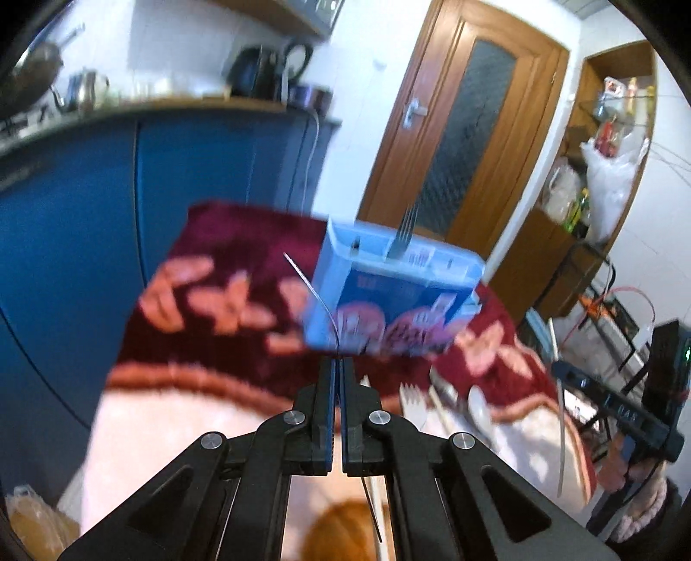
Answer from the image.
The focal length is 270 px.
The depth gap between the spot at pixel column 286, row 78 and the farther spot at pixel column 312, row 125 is 23.0 centimetres.
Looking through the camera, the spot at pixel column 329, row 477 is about 16.6 centimetres away.
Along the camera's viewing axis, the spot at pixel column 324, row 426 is 7.5 centimetres out.
